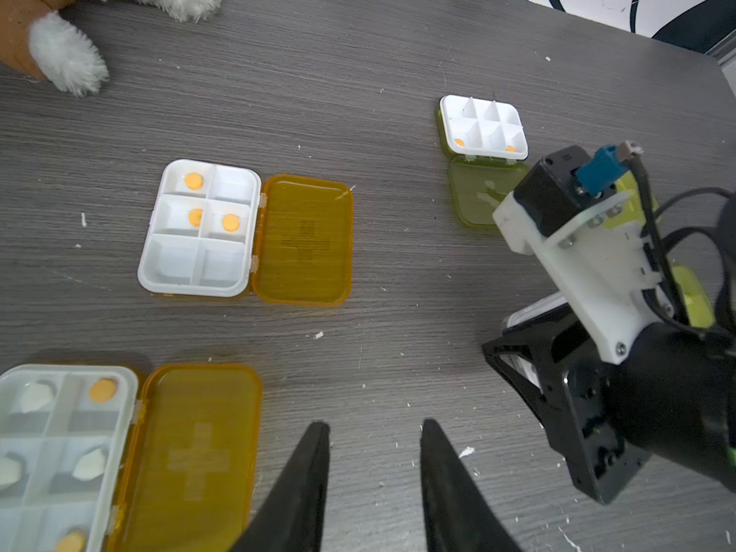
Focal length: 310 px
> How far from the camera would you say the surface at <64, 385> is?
17.1cm.
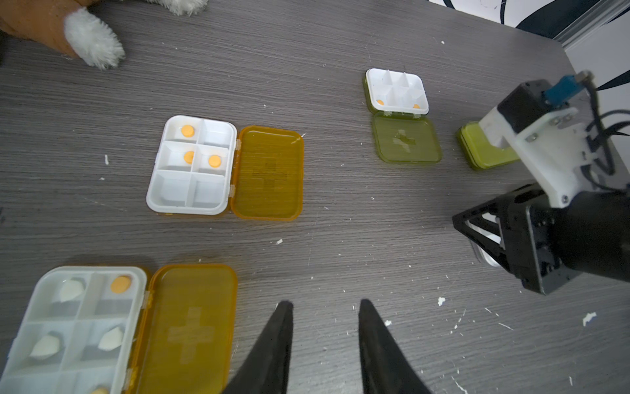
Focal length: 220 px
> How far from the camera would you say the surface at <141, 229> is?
19.5cm.
